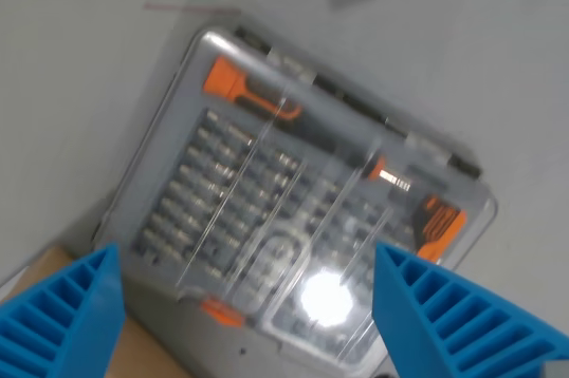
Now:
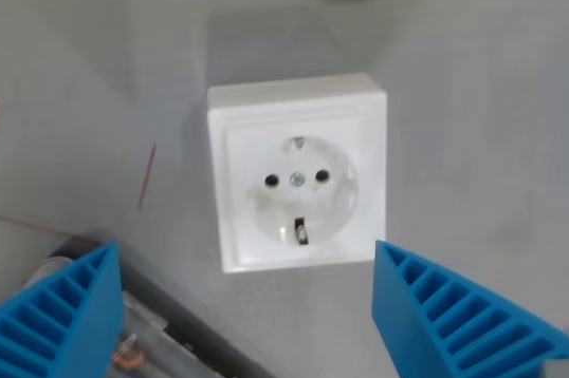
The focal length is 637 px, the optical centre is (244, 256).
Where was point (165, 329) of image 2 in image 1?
[314, 81]
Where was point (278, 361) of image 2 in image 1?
[423, 103]
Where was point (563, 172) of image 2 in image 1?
out of view
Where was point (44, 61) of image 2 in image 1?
out of view
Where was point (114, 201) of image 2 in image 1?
out of view
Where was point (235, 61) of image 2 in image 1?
out of view
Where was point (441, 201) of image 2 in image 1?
out of view
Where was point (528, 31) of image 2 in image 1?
out of view
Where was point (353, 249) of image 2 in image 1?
out of view
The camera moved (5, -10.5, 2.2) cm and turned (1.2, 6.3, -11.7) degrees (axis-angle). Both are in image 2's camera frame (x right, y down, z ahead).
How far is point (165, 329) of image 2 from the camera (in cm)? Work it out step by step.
In image 1: (314, 81)
Lens distortion: small
With the camera's turn undone = (314, 81) rotated by (-1.2, -6.3, 11.7) degrees = (276, 107)
Disparity in y = 107 - 329 = -222 px
Pixels from centre = 107 - 256 = -149 px
Depth = (focal length · move down - pixels from centre · move ahead) / disparity = (637 · (-10.5) - (-149) · 2.2) / (-222) = (-6688.5 - (-327.8)) / (-222) = -6360.7 / (-222) = 28.7 cm
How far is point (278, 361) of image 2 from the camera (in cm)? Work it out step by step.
In image 1: (423, 103)
Lens distortion: small
With the camera's turn undone = (423, 103) rotated by (-1.2, -6.3, 11.7) degrees = (374, 152)
Disparity in y = 152 - 361 = -209 px
Pixels from centre = 152 - 256 = -104 px
Depth = (focal length · move down - pixels from centre · move ahead) / disparity = (637 · (-10.5) - (-104) · 2.2) / (-209) = (-6688.5 - (-228.8)) / (-209) = -6459.7 / (-209) = 30.9 cm
